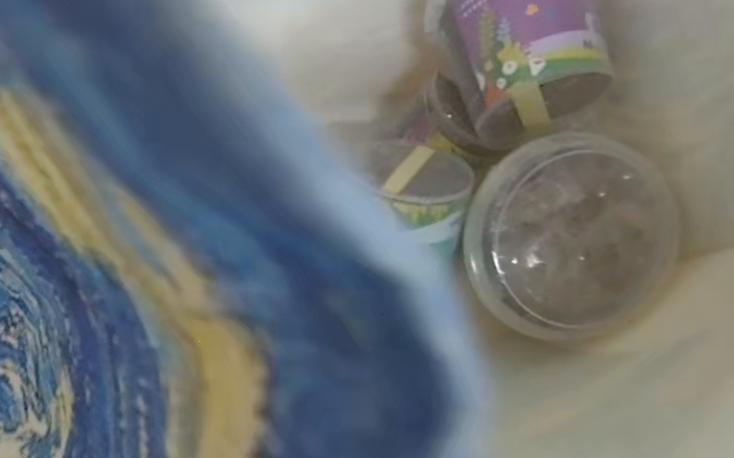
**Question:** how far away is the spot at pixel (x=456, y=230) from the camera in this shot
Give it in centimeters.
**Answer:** approx. 29.5 centimeters

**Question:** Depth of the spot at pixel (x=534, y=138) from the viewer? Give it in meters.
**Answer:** approx. 0.315 meters

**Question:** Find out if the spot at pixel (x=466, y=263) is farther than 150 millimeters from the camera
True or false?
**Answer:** true

